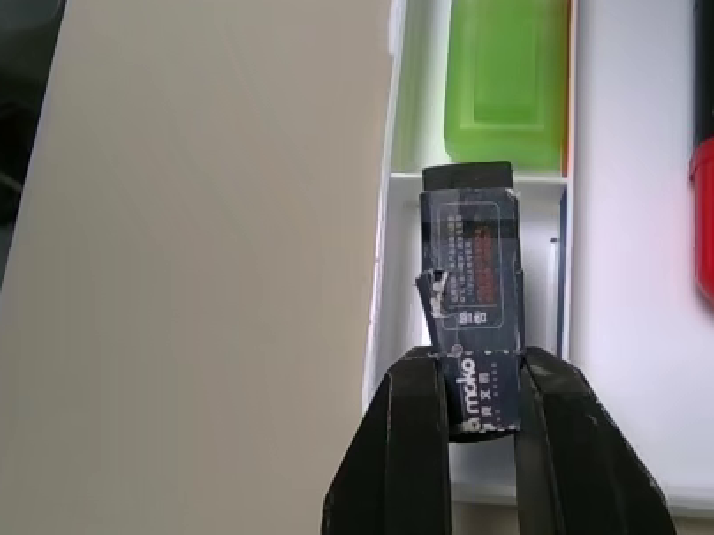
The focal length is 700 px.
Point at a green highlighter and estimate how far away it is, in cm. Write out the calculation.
Position in the image: (506, 92)
Opposite edges: (451, 35), (566, 40)
Span in the image = √((566 - 451)² + (40 - 35)²) = 115 px
Physical span ≈ 2.4 cm
Distance = focal length · physical span / span in the image = 700 · 2.4 / 115 = 14.6 cm
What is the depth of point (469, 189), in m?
0.113
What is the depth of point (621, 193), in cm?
14.7
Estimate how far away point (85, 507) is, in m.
0.147
